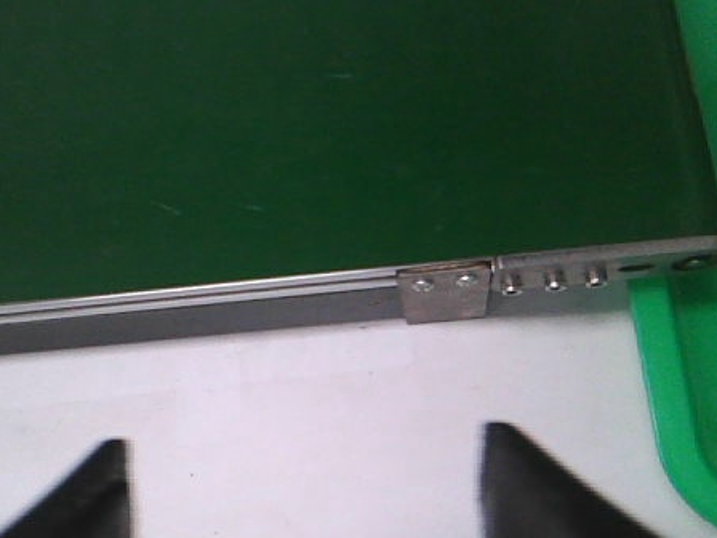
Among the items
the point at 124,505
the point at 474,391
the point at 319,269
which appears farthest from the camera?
the point at 474,391

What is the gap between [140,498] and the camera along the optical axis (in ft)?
0.296

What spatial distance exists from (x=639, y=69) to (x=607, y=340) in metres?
0.109

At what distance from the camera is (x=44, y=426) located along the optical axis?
1.124ft

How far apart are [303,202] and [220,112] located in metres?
0.051

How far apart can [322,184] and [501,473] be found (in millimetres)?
207

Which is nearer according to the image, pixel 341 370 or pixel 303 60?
pixel 303 60

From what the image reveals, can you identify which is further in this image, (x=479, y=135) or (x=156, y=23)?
(x=156, y=23)

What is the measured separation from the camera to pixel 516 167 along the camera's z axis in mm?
288

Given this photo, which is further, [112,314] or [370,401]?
[370,401]

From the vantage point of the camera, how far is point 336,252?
0.285 m

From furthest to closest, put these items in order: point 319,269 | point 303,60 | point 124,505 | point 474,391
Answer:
point 474,391
point 303,60
point 319,269
point 124,505

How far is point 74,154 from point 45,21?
2.52 inches

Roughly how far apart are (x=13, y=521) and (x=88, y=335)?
25.8cm

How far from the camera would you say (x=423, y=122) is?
296 millimetres

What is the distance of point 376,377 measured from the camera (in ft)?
1.113

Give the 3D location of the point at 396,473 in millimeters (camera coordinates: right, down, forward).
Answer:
(15, 84, 327)

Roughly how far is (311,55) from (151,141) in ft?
0.233

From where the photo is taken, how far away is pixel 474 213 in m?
0.284

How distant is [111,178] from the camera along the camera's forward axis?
300 mm

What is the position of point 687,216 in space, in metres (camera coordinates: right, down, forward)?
(0.110, -0.017, 0.276)

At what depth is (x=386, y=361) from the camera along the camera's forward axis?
1.119 ft

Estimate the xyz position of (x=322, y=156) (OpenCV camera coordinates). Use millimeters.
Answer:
(-14, -42, 296)
